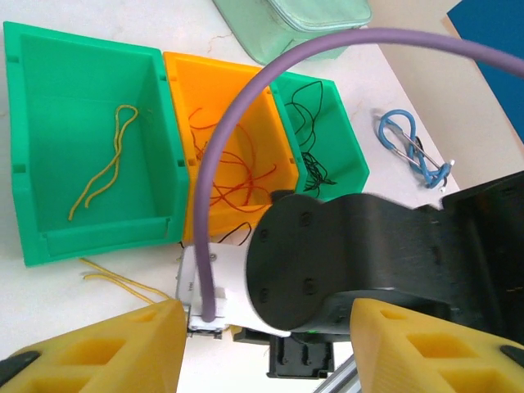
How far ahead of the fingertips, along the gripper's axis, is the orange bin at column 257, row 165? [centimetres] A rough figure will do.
About 30 centimetres along the axis.
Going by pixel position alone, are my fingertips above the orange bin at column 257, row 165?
No.
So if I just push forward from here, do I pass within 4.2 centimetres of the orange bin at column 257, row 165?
no
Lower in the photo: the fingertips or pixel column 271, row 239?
In the photo, the fingertips appear lower than pixel column 271, row 239.
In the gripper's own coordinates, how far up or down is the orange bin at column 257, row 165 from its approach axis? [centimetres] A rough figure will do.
Move 6 centimetres down.
